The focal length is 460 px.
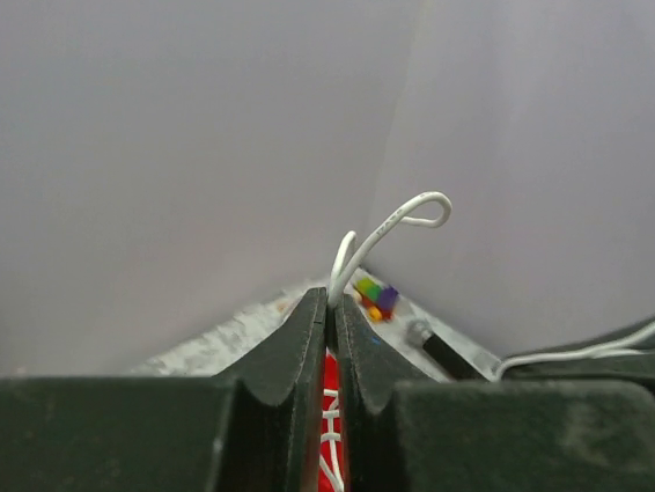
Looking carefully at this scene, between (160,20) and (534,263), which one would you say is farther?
(534,263)

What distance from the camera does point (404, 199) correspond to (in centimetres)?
101.4

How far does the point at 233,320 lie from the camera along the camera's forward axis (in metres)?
0.875

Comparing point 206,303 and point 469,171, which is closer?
point 206,303

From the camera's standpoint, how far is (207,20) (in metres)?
0.576

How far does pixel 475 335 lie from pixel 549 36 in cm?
59.9

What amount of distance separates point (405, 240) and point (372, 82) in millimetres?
357

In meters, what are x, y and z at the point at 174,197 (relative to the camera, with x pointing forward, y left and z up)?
(0.666, 0.224, 0.071)

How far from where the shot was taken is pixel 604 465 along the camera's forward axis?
0.030m

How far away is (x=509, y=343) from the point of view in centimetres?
93.9

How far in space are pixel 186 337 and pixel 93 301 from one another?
209 millimetres

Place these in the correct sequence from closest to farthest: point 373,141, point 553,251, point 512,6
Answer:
point 512,6
point 553,251
point 373,141

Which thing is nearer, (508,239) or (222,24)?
(222,24)

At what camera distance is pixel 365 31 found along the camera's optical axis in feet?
2.620

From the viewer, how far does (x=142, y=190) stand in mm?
623

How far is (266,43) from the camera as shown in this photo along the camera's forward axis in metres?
0.659

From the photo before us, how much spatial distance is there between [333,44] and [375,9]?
0.111m

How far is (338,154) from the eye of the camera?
907 mm

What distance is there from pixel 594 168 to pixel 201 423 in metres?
0.853

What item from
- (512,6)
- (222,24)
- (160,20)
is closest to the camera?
(160,20)

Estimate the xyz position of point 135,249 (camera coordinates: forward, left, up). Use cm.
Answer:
(65.9, 27.7, -0.5)

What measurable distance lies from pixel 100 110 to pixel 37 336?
0.313 metres

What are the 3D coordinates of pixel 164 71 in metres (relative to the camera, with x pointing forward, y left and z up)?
(0.567, 0.203, 0.218)
